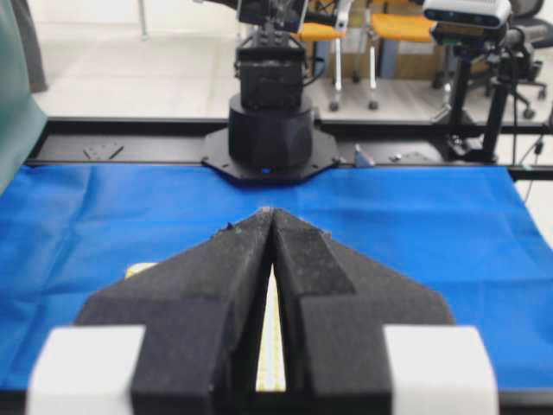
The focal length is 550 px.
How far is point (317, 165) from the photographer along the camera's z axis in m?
0.799

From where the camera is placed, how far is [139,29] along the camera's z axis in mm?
4244

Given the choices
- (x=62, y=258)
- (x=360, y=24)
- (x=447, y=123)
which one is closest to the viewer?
(x=62, y=258)

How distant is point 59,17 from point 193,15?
103.7 cm

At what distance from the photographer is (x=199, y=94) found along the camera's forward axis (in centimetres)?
326.7

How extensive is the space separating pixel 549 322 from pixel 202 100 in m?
3.184

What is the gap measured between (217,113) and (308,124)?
2297 millimetres

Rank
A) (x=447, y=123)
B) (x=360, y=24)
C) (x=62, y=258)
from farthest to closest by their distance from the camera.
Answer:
1. (x=360, y=24)
2. (x=447, y=123)
3. (x=62, y=258)

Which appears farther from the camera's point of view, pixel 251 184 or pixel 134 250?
pixel 251 184

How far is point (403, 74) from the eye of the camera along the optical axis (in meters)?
3.534

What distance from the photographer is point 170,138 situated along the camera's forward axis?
3.001 feet

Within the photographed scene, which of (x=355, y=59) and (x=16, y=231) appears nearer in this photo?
(x=16, y=231)

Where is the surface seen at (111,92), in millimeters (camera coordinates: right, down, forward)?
(-918, -661, 3261)

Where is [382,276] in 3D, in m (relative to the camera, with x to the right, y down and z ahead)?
(0.016, 0.010, 0.077)

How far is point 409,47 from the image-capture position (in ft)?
11.293

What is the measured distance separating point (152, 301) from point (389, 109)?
3162mm

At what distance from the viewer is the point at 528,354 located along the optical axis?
0.289 feet

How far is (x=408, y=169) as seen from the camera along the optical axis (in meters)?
0.806

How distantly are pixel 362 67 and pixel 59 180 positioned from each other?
293.6cm

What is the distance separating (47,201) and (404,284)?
72.3 centimetres

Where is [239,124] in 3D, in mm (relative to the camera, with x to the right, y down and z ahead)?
(-38, -113, 778)

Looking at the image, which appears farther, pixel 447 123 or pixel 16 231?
pixel 447 123

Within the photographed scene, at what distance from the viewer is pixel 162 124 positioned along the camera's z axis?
3.049 feet
